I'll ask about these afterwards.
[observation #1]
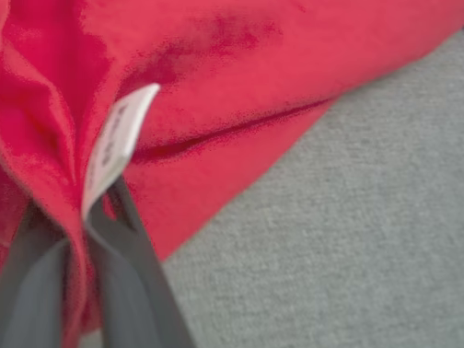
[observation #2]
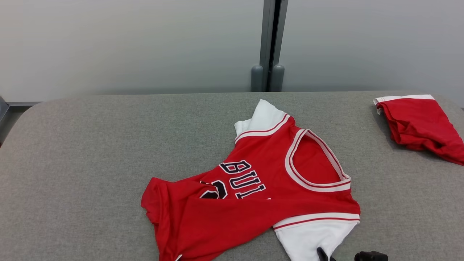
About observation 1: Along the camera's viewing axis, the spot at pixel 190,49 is 12.8 centimeters out.
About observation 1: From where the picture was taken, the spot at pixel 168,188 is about 12.1 centimeters away.
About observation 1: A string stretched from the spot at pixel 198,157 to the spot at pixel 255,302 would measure 3.9 centimeters.
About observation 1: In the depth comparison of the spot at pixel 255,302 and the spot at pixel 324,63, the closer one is the spot at pixel 255,302.
